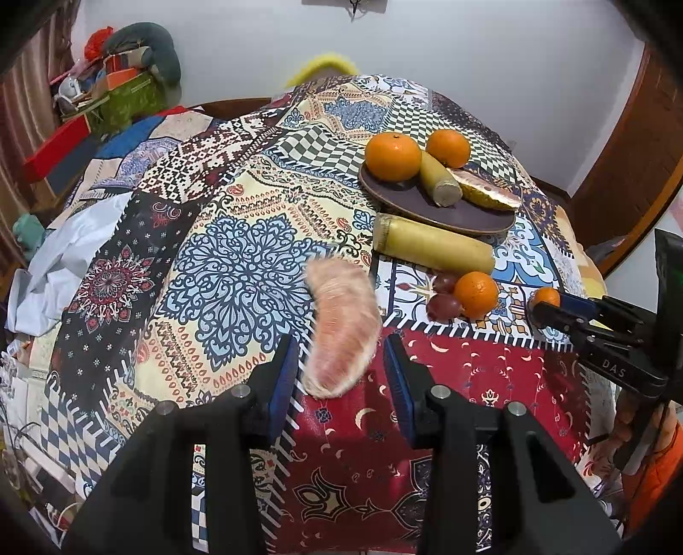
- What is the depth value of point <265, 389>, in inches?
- 3.0 in
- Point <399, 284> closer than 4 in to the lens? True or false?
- False
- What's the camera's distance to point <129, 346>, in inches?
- 5.7 in
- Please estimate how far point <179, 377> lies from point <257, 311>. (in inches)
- 2.7 in
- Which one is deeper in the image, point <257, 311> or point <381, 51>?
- Point <381, 51>
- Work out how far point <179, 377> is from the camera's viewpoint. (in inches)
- 5.1 in
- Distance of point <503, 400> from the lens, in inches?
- 5.6 in
